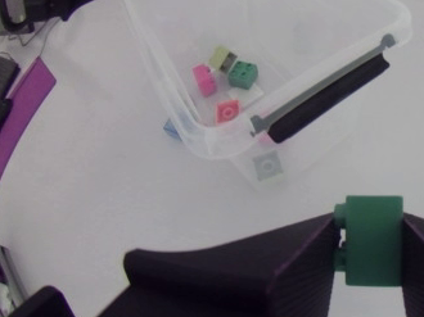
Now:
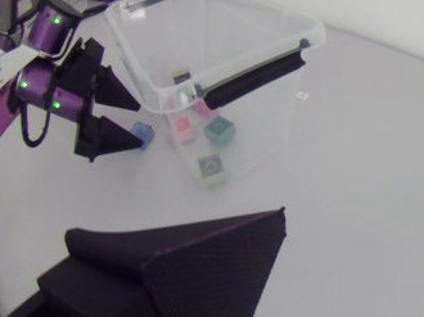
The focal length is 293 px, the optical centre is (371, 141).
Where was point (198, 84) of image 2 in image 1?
[257, 115]
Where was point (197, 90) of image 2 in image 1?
[255, 124]
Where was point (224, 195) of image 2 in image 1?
[283, 196]
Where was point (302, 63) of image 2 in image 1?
[386, 65]
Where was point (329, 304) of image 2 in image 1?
[395, 314]
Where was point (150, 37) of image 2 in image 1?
[183, 10]
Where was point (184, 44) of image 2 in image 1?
[224, 12]
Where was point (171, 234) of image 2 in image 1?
on the gripper
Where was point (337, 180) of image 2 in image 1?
[407, 176]
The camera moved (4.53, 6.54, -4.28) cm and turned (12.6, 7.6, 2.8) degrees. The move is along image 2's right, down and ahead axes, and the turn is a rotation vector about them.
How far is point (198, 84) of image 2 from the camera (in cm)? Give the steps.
Same point in image 1: (257, 115)
Lens distortion: too large to triangulate
Estimated depth ≈ 18.9 cm
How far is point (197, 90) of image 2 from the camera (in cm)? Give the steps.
Same point in image 1: (255, 124)
Lens distortion: too large to triangulate
Estimated depth ≈ 18.8 cm
